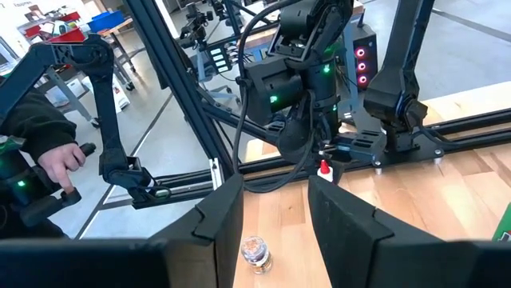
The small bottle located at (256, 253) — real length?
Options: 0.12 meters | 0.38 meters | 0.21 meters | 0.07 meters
0.07 meters
